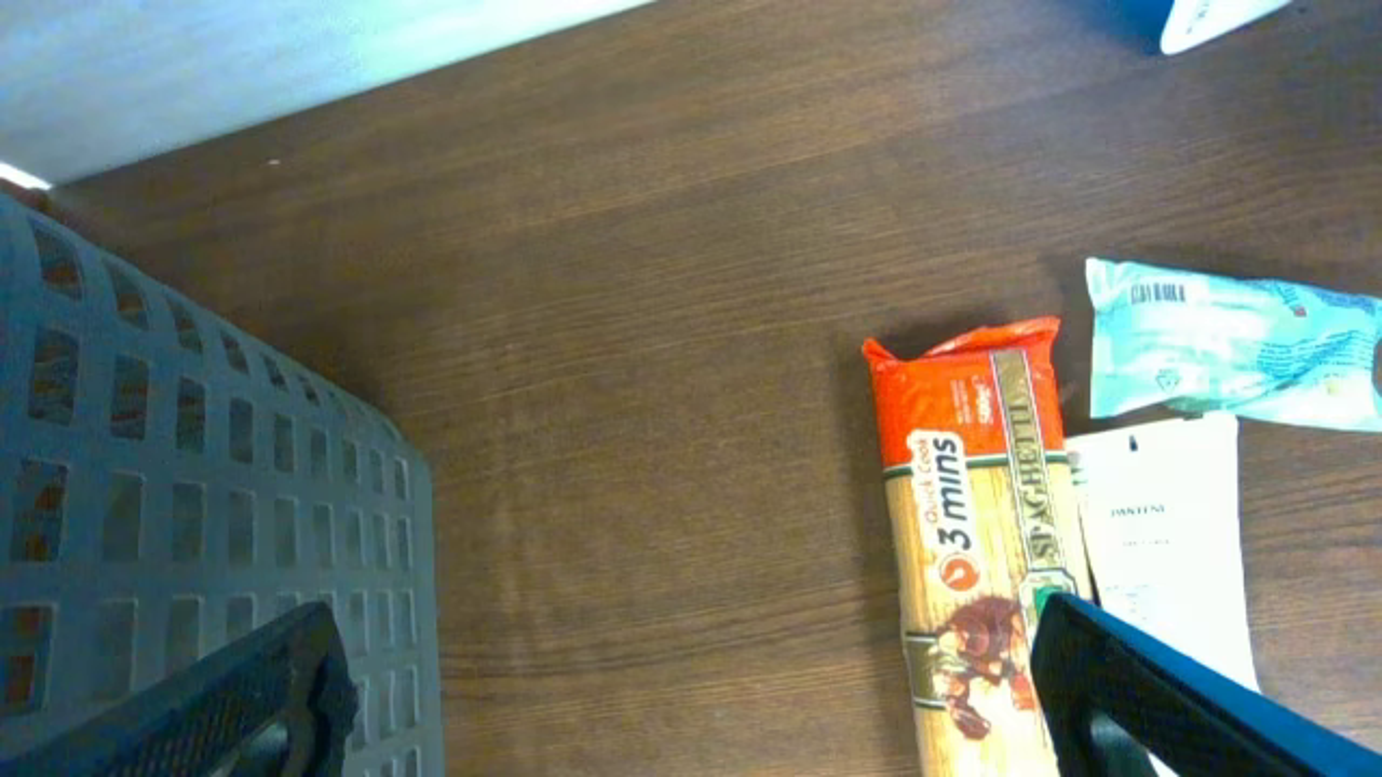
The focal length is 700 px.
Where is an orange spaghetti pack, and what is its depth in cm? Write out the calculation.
Pixel: (977, 467)
Edges: (900, 565), (1080, 542)
Span in the image = √((1080 - 900)² + (565 - 542)²) = 181 px
Real span ≈ 7.9 cm
Distance = focal length × real span / span in the image = 700 × 7.9 / 181 = 30.6 cm
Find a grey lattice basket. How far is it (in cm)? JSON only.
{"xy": [219, 488], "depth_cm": 23.2}
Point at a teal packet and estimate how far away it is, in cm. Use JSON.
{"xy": [1255, 348], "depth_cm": 31.6}
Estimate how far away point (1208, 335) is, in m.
0.320
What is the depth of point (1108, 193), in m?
0.379
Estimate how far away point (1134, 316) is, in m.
0.333
